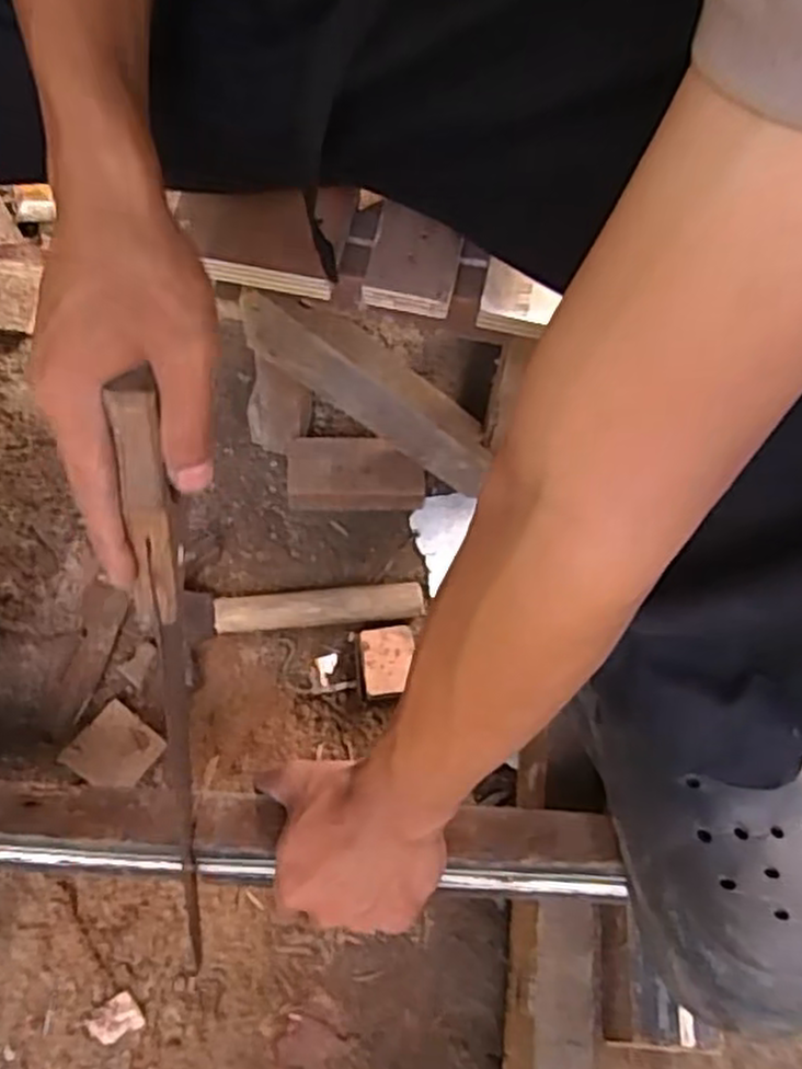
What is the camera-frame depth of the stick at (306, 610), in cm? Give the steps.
Edges: (213, 617), (425, 598)
True size parallel to the image plane ≈ 17.5 cm
Size in the image = sqrt((425 - 213)^2 + (617 - 598)^2) = 213 px
Focal length ≈ 820 px
Distance from the camera = focal length * true size / size in the image = 820 * 17.5 / 213 = 67.4 cm
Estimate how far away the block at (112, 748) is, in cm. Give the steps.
Edges: (141, 719), (83, 781)
True size parallel to the image plane ≈ 6.5 cm
Size in the image = sqrt((141 - 83)^2 + (781 - 719)^2) = 85 px
Distance from the camera = focal length * true size / size in the image = 820 * 6.5 / 85 = 62.7 cm
